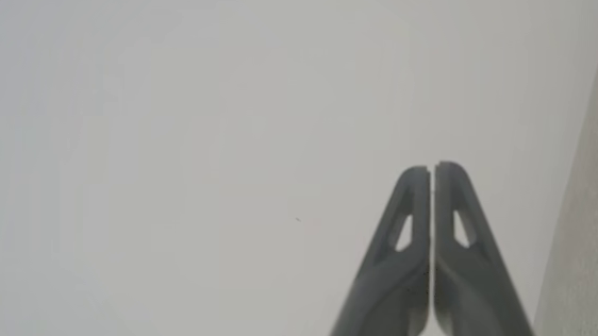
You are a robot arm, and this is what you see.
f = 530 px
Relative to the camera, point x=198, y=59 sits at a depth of 59.2 centimeters.
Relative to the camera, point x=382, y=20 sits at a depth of 53.0 centimeters.
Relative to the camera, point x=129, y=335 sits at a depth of 82.9 centimeters.
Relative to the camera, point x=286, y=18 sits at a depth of 54.8 centimeters.
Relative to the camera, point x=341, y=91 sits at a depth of 58.1 centimeters.
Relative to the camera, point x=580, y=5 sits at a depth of 48.6 centimeters.
